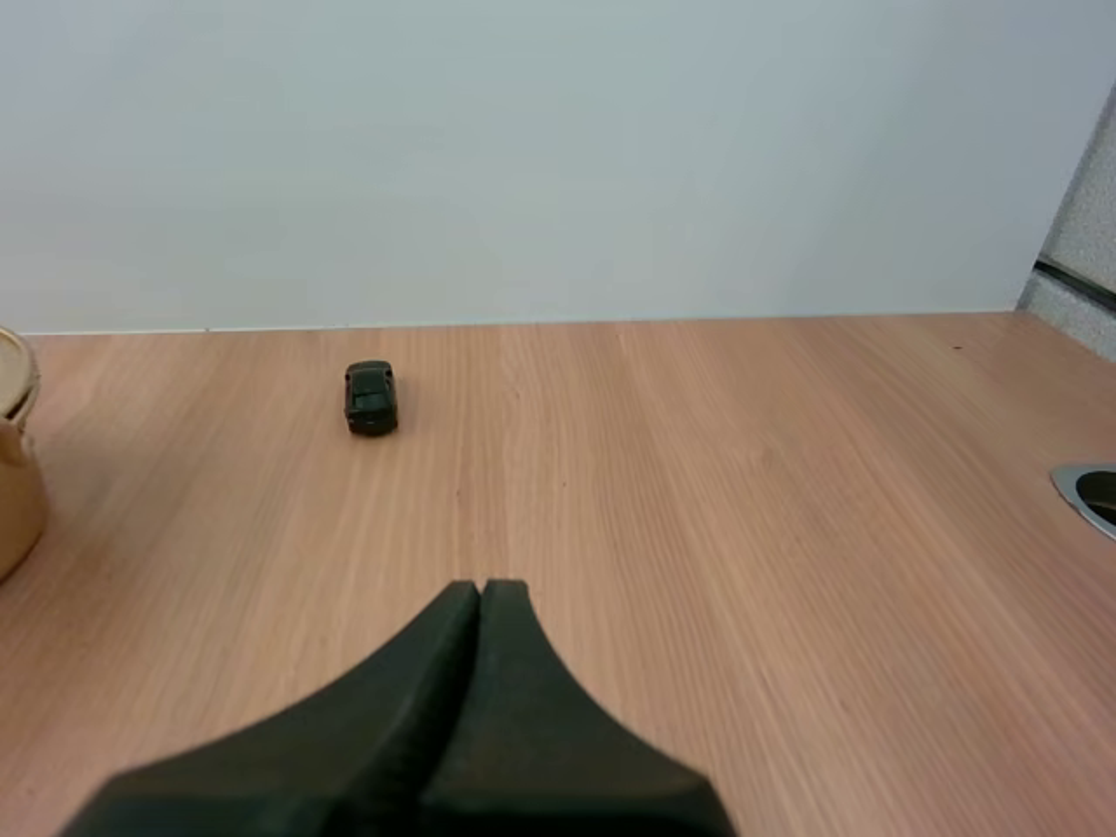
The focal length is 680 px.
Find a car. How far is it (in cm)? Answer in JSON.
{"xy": [370, 379], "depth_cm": 38.5}
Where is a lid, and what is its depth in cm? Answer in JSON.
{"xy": [18, 361], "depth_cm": 28.6}
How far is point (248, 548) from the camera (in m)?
0.301
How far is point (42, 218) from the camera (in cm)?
41.4
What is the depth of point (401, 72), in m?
0.390
